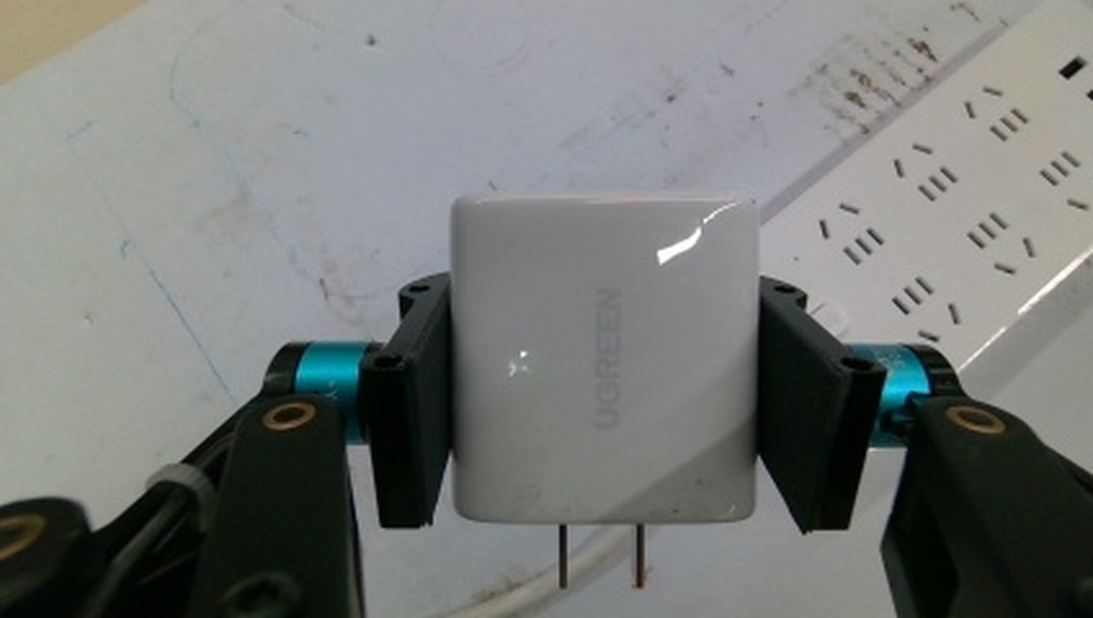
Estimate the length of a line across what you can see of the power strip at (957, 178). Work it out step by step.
Physical span ≈ 8.7 cm
Opposite edges: (905, 114), (1049, 293)
Span in the image = √((1049 − 905)² + (293 − 114)²) = 230 px
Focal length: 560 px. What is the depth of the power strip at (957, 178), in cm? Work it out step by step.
Distance from the camera = focal length × physical span / span in the image = 560 × 8.7 / 230 = 21.2 cm
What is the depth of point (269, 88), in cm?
26.8
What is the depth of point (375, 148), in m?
0.259
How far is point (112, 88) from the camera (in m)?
0.269
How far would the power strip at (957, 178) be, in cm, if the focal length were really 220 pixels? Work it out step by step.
Distance from the camera = focal length × physical span / span in the image = 220 × 8.7 / 230 = 8.3 cm
